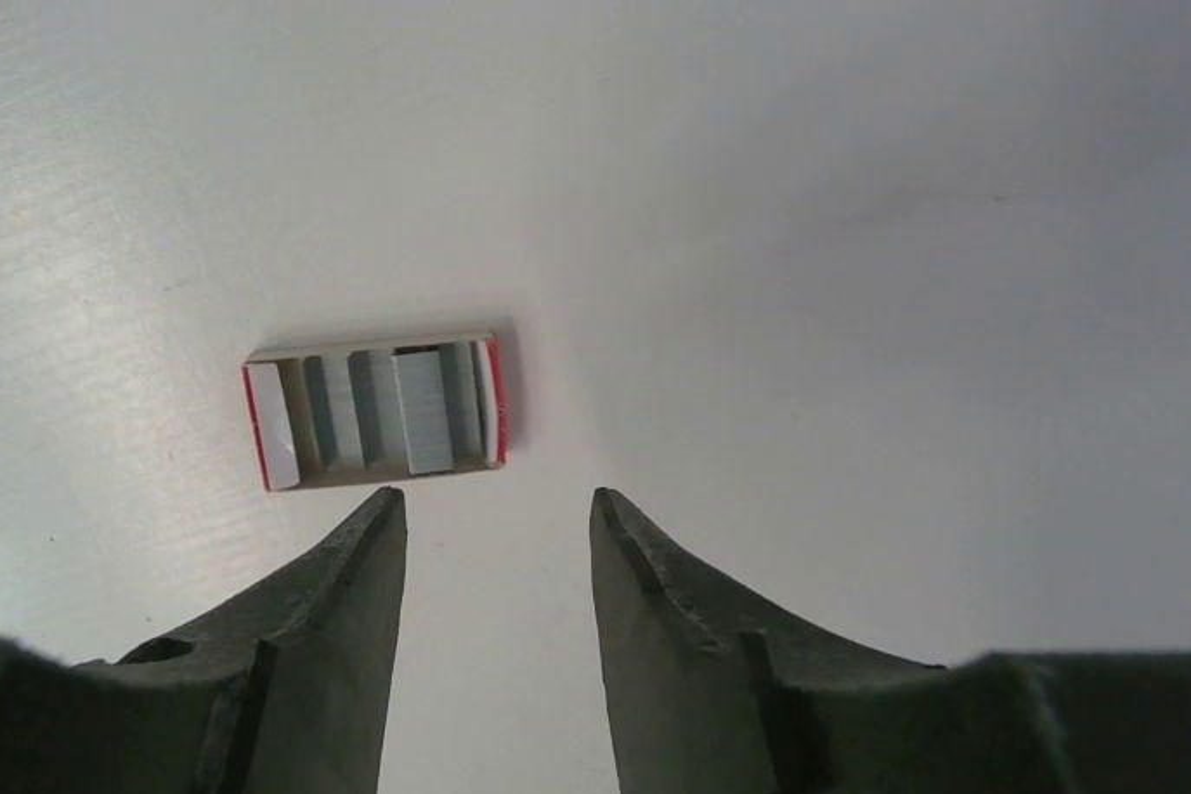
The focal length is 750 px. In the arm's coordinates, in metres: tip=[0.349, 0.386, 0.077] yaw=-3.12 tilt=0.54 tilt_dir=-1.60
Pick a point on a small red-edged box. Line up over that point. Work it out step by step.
Small red-edged box: pixel (378, 411)
Going straight down, the gripper lands at: (490, 401)
Gap right in the image ≈ -0.031 m
Gap up in the image ≈ -0.004 m
Image right, in the arm's axes = (cos(yaw), sin(yaw)) = (cos(-3.12), sin(-3.12)) = (-1.000, -0.022)
Image up, in the arm's axes = (-sin(yaw), cos(yaw)) = (0.022, -1.000)
Move = gap right × image right + gap up × image up = -0.031 × (-1.000, -0.022) + (-0.004) × (0.022, -1.000) = (0.031, 0.005) m
Goal = tip + move = (0.349, 0.386) + (0.031, 0.005) = (0.380, 0.391) m
Distance to move = √(0.031² + 0.005²) = 0.031 m
Already lined up (within 0.02 m)? 0.031 ≥ 0.02, so no
